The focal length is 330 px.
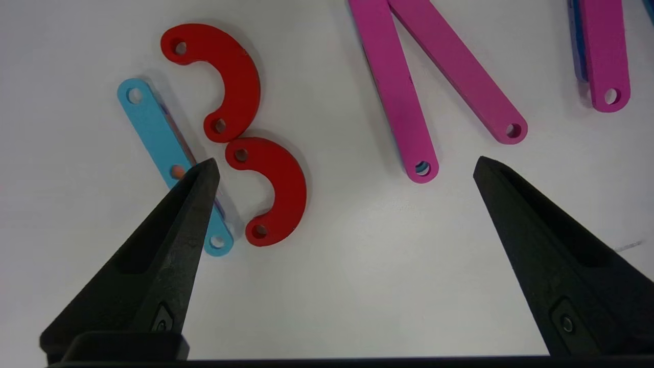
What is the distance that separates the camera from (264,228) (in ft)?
0.717

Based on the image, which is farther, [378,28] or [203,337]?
[203,337]

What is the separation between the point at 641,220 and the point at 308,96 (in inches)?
9.15

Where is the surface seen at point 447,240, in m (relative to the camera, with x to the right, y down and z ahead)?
(0.083, 0.039, 0.220)

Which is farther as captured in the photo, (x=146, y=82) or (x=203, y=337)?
(x=203, y=337)

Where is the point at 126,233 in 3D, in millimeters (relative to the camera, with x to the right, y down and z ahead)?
(-134, 36, 222)

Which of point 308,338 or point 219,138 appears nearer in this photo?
point 219,138

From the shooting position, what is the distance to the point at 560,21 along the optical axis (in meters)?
0.192

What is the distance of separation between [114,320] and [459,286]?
0.708 feet

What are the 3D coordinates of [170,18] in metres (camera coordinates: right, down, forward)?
(-0.092, -0.098, 0.195)

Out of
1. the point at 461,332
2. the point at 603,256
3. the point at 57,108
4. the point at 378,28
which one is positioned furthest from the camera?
the point at 461,332

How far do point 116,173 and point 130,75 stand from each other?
63 millimetres

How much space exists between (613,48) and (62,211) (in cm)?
35.5

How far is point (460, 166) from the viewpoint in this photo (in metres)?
0.210

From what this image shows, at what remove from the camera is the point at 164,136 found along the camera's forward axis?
0.646 feet

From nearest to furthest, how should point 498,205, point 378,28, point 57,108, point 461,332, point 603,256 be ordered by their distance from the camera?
1. point 603,256
2. point 498,205
3. point 378,28
4. point 57,108
5. point 461,332

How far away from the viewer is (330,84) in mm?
201

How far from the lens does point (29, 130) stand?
0.210 metres

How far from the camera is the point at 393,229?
21.9 cm

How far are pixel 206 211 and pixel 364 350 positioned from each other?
183 mm

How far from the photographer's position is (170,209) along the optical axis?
93mm

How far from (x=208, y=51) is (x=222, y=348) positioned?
0.664ft

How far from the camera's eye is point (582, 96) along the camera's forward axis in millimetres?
200
